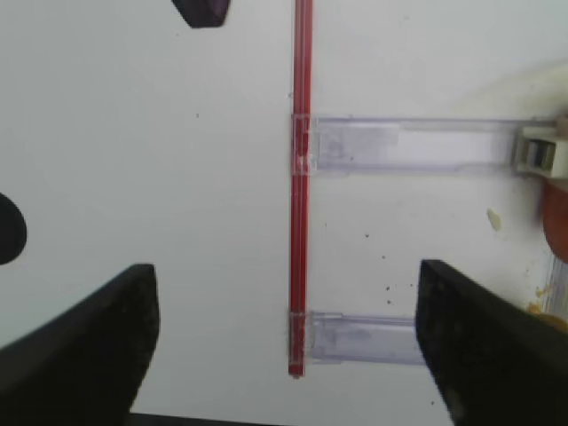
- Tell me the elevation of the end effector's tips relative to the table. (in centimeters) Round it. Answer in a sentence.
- The tool tip's height over the table is 16cm.
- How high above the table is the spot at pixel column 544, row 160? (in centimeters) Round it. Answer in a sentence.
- Relative to the table, the height of the spot at pixel column 544, row 160 is 4cm.
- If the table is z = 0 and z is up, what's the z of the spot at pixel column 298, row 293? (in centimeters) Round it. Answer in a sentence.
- Measured up from the table, the spot at pixel column 298, row 293 is at 0cm.
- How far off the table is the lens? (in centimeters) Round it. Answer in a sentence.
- The camera is 27cm above the table.
